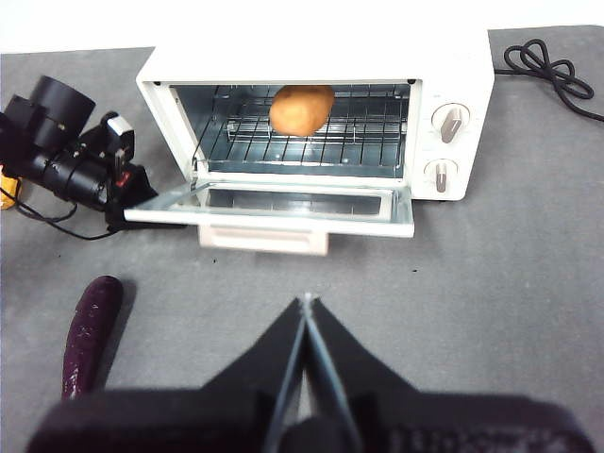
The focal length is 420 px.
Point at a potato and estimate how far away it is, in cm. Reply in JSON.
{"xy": [300, 110], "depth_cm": 46.6}
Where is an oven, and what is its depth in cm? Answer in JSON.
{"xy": [453, 57], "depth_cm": 41.4}
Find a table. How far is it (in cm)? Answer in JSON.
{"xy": [491, 284], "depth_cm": 48.9}
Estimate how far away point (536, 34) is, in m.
0.776
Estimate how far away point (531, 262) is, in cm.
50.0
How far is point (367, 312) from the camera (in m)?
0.481
